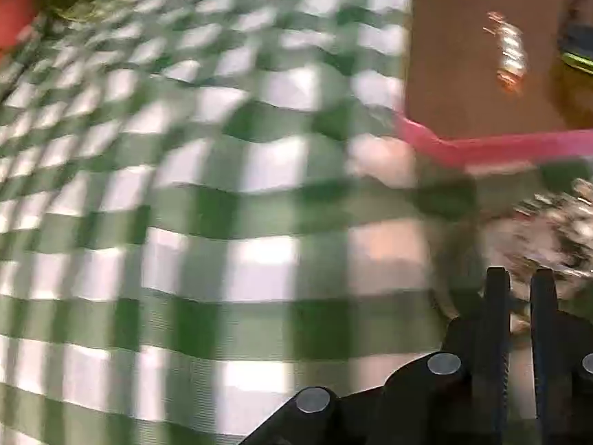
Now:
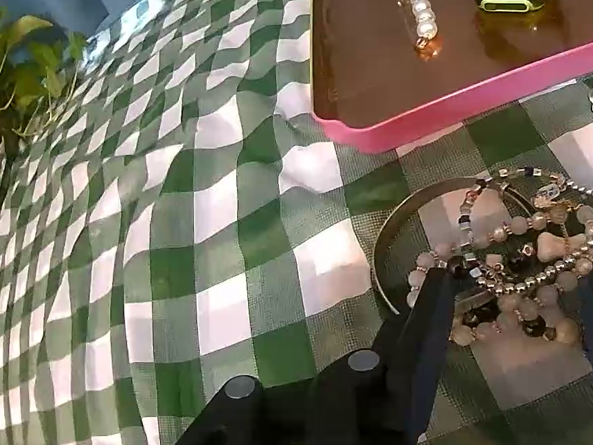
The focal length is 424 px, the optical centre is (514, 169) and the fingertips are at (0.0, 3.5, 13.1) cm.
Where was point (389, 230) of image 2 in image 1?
[454, 240]
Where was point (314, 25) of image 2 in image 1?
[411, 25]
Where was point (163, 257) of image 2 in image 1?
[203, 195]
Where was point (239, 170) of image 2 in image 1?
[304, 137]
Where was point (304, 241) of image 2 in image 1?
[362, 225]
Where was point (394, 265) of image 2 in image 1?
[455, 273]
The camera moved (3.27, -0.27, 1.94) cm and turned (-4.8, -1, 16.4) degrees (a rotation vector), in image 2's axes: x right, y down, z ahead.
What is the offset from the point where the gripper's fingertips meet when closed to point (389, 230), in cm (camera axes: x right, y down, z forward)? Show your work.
Match in image 1: (454, 240)
Lens distortion: small
With the camera's turn undone = (454, 240) rotated by (4.8, 1, -16.4) degrees = (479, 217)
Disparity in x = 479 - 389 = 90 px
Pixels from centre = 479 - 514 = -35 px
Depth = (focal length * move right - pixels from centre * move ahead) / disparity = (424 * 3.27 - (-35) * 1.94) / 90 = (1386.48 - (-67.9)) / 90 = 1454.38 / 90 = 16.2 cm
Right of the camera ~ -5.0 cm
Down from the camera ~ 2.4 cm
From the fingertips = (right, down, depth) - fingertips = (-5.0, 2.4, 16.2) - (0.0, 3.5, 13.1) = (-5.0, -1.1, 3.1) cm
If I closed now, would that point be between the fingertips? no
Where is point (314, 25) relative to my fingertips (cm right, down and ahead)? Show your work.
Match in image 1: (411, 25)
Lens distortion: too large to triangulate
Estimated depth ~ 23.6 cm
Right of the camera ~ -12.7 cm
Down from the camera ~ -9.1 cm
From the fingertips = (right, down, depth) - fingertips = (-12.7, -9.1, 23.6) - (0.0, 3.5, 13.1) = (-12.7, -12.6, 10.5) cm
If I closed now, would that point be between the fingertips? no
